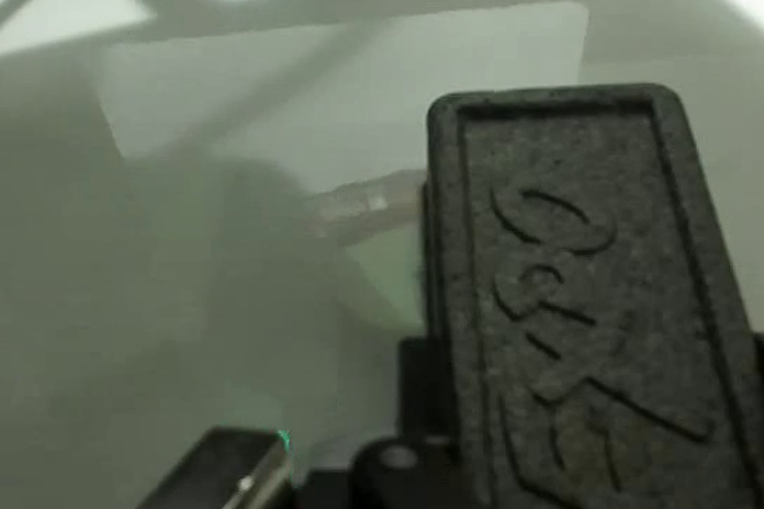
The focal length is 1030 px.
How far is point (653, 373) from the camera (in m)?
0.153
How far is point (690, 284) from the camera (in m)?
0.164
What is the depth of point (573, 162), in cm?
18.2
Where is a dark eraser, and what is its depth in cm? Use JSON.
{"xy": [589, 253], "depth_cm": 16.9}
